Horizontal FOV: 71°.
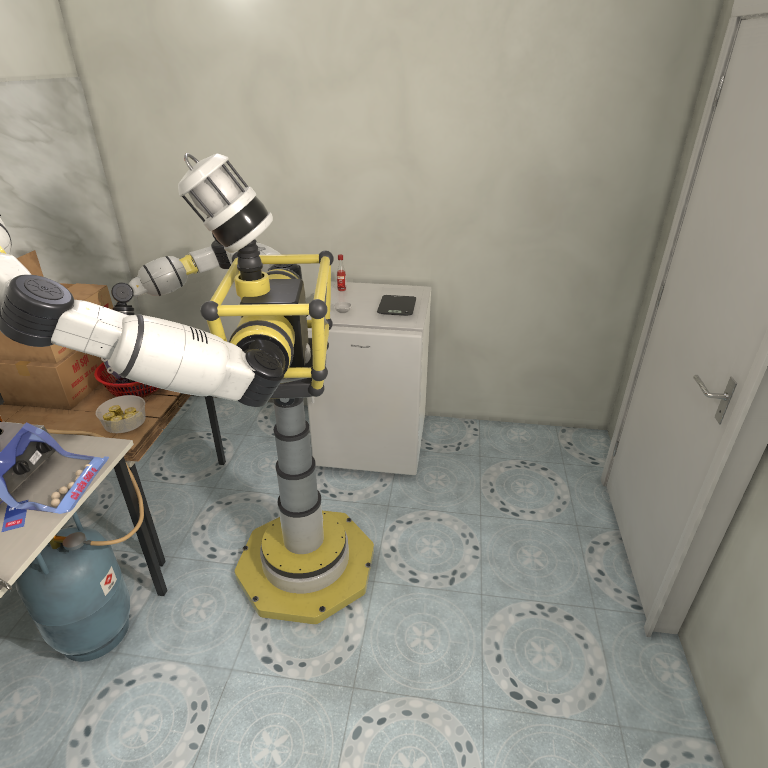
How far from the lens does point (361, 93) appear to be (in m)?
2.439

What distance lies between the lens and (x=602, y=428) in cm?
318.1

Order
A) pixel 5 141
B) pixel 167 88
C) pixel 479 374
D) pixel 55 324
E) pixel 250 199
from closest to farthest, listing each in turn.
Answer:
pixel 55 324
pixel 250 199
pixel 5 141
pixel 167 88
pixel 479 374

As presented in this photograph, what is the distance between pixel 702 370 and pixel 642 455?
1.969 feet

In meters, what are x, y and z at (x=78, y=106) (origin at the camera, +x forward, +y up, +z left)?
(2.580, 1.329, 1.463)

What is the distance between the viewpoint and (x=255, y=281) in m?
1.621

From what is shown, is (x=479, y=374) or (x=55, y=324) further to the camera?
(x=479, y=374)

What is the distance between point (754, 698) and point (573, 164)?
2128 millimetres

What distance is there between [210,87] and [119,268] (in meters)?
1.098

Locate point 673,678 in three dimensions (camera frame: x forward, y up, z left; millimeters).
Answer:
(1925, -1052, -1034)

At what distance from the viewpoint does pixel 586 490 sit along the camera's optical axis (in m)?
2.747

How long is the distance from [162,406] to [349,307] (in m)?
0.930

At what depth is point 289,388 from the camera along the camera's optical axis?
1.686 meters

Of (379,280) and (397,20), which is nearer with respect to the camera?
(397,20)

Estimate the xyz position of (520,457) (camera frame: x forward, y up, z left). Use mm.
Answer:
(2969, -405, -752)

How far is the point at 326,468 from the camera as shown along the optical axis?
113.82 inches

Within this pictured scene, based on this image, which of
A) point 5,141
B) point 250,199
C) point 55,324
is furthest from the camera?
point 5,141

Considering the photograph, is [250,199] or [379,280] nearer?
[250,199]

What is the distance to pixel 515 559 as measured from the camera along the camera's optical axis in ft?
7.791

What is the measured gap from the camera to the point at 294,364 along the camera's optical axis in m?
1.706

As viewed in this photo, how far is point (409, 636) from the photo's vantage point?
2.063m

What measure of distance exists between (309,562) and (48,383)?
1260 millimetres

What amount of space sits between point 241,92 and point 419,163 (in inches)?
35.00
